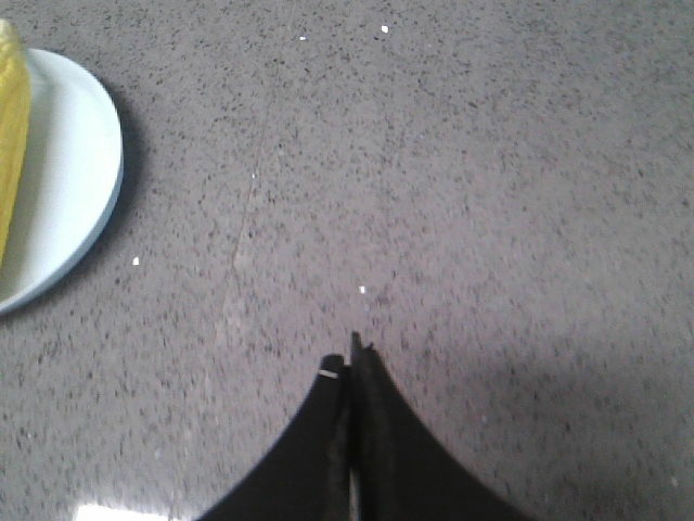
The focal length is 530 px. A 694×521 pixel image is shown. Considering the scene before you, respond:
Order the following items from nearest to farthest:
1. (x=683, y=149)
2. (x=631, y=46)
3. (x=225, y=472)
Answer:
(x=225, y=472)
(x=683, y=149)
(x=631, y=46)

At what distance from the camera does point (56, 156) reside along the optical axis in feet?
1.062

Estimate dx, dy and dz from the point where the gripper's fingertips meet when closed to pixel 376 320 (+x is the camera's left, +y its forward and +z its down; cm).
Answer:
(-1.4, 15.7, 0.5)

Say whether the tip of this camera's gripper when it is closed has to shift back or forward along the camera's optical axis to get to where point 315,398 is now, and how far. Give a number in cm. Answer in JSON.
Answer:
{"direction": "back", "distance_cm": 2.4}

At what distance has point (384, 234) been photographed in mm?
293

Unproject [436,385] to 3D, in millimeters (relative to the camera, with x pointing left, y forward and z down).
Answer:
(-45, 259, 67)

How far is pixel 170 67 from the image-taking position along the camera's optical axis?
1.154ft

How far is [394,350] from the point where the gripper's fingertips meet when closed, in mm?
154

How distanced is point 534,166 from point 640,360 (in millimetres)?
115

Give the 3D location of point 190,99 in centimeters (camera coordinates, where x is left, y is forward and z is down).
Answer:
(9.7, 34.0, -9.4)

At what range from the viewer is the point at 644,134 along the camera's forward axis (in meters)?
0.305

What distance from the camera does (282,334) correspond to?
0.901 feet

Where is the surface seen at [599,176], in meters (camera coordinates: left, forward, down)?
(-0.141, 0.297, -0.039)

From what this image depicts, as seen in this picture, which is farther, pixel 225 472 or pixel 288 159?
pixel 288 159

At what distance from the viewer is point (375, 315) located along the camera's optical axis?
27.5cm

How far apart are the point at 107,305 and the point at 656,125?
12.65 inches

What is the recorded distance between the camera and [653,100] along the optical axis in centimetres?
31.4

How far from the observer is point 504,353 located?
263 mm

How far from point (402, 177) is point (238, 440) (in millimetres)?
164

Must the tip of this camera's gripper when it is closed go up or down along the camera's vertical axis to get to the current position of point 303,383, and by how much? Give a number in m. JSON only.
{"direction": "down", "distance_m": 0.035}

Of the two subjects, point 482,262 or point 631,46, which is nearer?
point 482,262

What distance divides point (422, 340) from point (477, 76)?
0.556ft

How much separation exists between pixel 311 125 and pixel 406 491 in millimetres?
281

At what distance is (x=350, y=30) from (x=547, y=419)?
26.1cm

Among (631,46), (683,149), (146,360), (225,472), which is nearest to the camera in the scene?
(225,472)

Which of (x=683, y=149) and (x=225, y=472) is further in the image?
(x=683, y=149)

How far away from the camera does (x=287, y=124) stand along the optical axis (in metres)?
0.327
